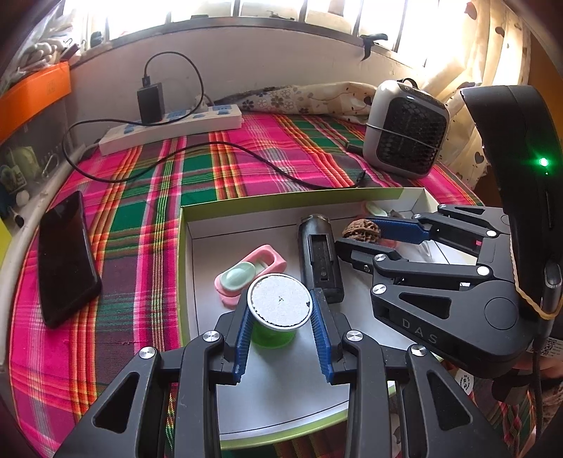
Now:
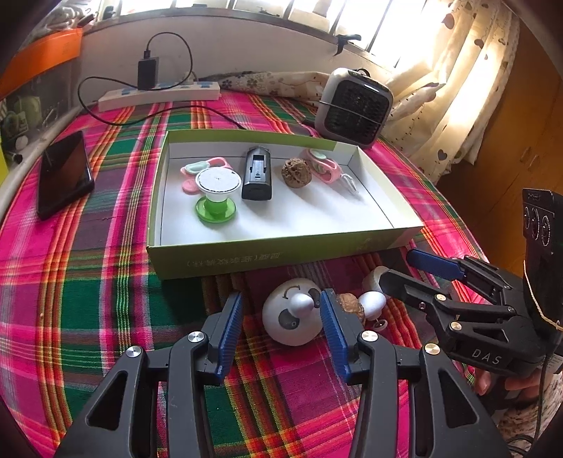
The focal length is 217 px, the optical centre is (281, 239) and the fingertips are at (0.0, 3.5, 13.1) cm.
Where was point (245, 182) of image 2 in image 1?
[308, 285]
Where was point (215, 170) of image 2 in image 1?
[269, 281]
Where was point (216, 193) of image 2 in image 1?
[279, 328]
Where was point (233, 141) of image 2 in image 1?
[275, 208]
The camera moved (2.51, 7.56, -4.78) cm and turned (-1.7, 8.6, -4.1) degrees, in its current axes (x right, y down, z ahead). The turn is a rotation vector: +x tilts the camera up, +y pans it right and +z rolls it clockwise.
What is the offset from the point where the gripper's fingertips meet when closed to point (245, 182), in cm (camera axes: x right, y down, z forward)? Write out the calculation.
Same point in image 1: (308, 285)
Lens distortion: small
Without the rotation = (308, 285) rotated by (1.7, -8.6, 4.1) degrees = (272, 279)
Disparity in y = 279 − 182 = 97 px
Pixels from centre = 279 − 239 = 40 px
Depth = (focal length × move down − pixels from centre × move ahead) ÷ disparity = (217 × 7.56 − 40 × (-4.78)) ÷ 97 = (1640.52 − (-191.2)) ÷ 97 = 1831.72 ÷ 97 = 18.9 cm
Right of the camera ≈ -3.2 cm
Down from the camera ≈ -5.2 cm
Offset = (right, down, depth) − fingertips = (-3.2, -5.2, 18.9) − (0.0, 3.5, 13.1) = (-3.2, -8.7, 5.8) cm
Would closing now pinch that exact spot? no
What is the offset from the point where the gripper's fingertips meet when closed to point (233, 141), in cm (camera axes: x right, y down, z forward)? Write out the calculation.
Same point in image 1: (275, 208)
Lens distortion: too large to triangulate
Depth ≈ 21.1 cm
Right of the camera ≈ -5.1 cm
Down from the camera ≈ -10.5 cm
Offset = (right, down, depth) − fingertips = (-5.1, -10.5, 21.1) − (0.0, 3.5, 13.1) = (-5.1, -14.0, 8.0) cm
Would closing now pinch that exact spot? no
